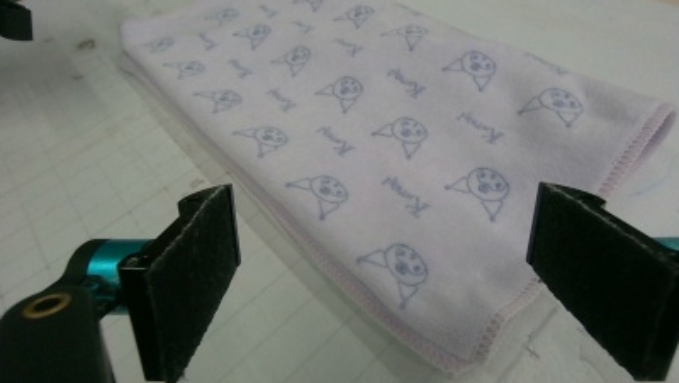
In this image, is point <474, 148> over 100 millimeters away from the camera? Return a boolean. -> True
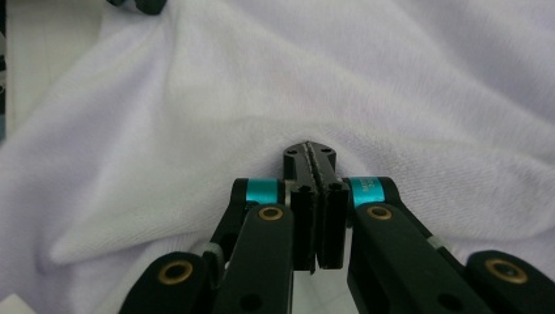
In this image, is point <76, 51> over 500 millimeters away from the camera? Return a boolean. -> False
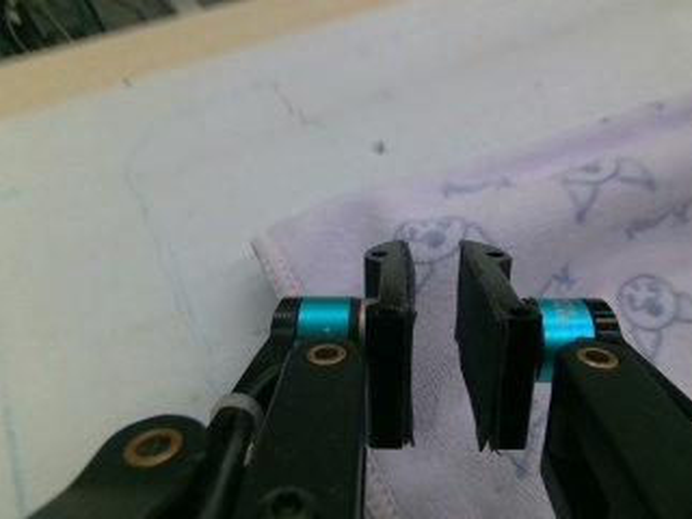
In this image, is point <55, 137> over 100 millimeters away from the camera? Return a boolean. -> True
